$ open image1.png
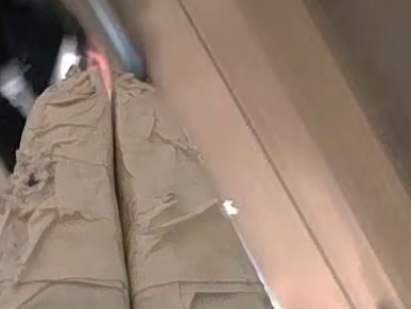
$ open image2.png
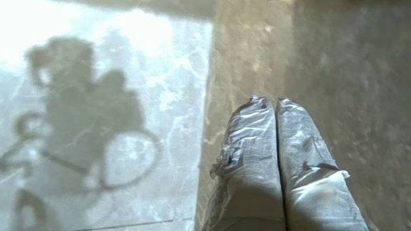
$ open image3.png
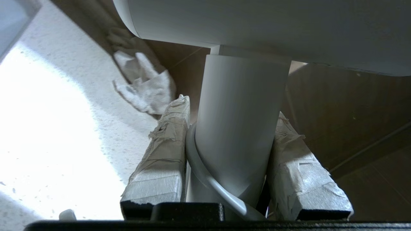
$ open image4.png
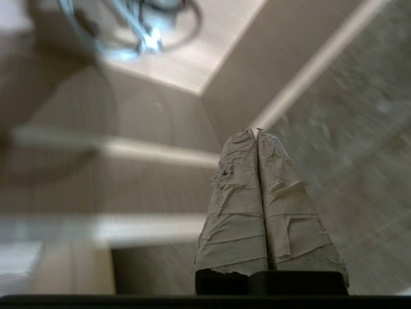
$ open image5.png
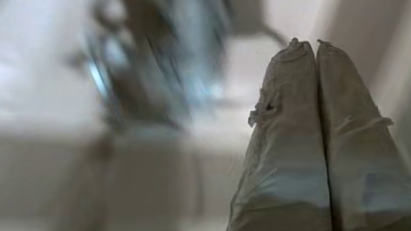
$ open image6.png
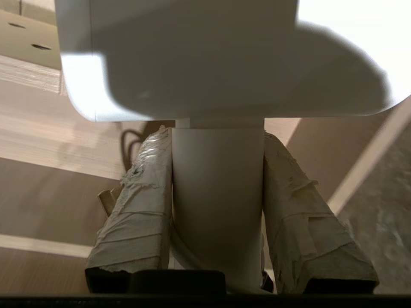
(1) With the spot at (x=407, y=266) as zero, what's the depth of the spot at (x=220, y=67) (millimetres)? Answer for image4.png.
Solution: 106
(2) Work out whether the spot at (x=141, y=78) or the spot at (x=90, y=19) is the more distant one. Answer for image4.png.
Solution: spot at (x=141, y=78)
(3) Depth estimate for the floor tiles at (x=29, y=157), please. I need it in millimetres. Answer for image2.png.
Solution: 578
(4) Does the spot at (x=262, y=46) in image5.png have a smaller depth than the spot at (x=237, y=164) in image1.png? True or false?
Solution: true
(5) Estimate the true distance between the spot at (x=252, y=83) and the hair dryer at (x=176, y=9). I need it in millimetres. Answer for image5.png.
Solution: 104
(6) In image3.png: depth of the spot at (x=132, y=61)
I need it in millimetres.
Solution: 523
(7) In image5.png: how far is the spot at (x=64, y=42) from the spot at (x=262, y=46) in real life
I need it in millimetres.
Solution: 169
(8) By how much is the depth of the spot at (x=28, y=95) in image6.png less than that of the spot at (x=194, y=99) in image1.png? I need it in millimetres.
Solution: 262
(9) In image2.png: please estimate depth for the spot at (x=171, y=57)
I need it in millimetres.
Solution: 619
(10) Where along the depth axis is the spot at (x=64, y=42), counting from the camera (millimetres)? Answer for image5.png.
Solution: 362
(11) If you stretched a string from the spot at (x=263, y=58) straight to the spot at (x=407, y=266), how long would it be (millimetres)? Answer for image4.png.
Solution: 273
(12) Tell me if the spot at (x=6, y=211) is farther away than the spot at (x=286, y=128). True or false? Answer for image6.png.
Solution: false
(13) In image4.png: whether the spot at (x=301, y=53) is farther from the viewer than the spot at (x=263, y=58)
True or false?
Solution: false
